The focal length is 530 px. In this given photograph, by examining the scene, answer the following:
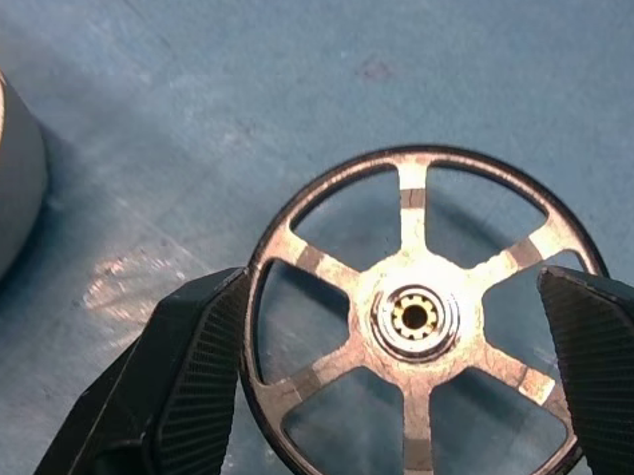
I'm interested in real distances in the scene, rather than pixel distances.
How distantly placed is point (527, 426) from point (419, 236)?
0.203 feet

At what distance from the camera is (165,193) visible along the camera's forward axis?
0.509 feet

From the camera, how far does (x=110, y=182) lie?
15.5cm

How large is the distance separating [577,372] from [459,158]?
5.3cm

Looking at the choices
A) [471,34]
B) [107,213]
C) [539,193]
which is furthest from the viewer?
[471,34]

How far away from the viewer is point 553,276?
0.100m

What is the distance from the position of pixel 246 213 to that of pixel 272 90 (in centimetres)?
4.4

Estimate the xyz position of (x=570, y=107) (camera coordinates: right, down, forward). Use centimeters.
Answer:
(8.7, -4.4, 17.6)

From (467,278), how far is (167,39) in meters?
0.128

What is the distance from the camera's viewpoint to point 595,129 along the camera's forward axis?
173 millimetres

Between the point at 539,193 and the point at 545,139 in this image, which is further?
the point at 545,139

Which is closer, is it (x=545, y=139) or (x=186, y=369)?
(x=186, y=369)

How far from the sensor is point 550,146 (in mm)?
169

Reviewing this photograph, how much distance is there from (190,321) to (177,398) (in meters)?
0.013

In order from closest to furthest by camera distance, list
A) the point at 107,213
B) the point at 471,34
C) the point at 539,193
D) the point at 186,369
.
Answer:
the point at 186,369, the point at 539,193, the point at 107,213, the point at 471,34

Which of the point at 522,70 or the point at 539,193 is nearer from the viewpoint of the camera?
the point at 539,193

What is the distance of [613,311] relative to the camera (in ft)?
0.258

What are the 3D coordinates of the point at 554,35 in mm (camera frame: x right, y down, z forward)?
(87, -74, 187)

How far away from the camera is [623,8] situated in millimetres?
194

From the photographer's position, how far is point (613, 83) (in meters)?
0.180

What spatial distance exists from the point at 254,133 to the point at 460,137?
0.066 m

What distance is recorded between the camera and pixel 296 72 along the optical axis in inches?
6.84

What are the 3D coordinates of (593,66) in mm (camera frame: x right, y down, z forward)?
(99, -61, 183)
